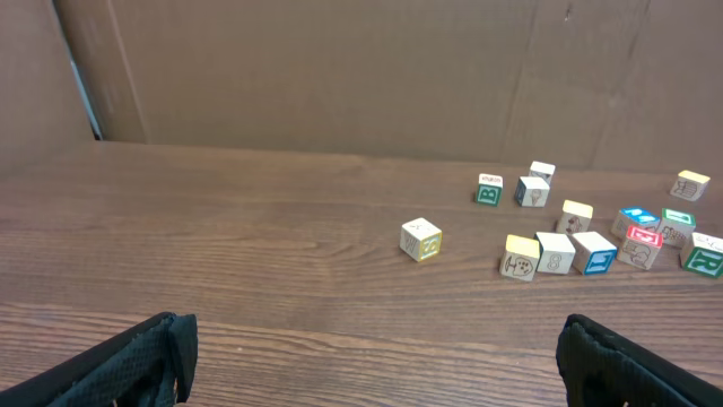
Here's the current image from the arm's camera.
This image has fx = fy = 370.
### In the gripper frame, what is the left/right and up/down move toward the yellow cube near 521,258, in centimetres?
Move 15.2 centimetres right and 12.8 centimetres down.

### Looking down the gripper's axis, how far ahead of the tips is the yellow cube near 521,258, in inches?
Estimated 8.7 inches.

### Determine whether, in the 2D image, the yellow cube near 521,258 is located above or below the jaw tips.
In the 2D image, the yellow cube near 521,258 is above the jaw tips.

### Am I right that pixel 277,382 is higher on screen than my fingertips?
No.

